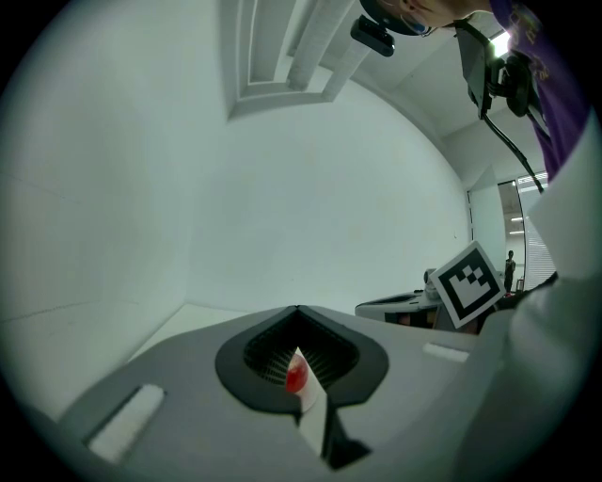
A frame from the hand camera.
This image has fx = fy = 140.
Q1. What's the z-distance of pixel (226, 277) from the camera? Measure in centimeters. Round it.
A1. 49cm.

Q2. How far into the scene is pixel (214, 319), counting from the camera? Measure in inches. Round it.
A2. 16in.

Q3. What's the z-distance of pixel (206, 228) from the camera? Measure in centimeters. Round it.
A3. 48cm.

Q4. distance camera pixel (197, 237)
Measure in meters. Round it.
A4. 0.47m.

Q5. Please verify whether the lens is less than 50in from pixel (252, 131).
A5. Yes.

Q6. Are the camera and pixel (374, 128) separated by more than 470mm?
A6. Yes.

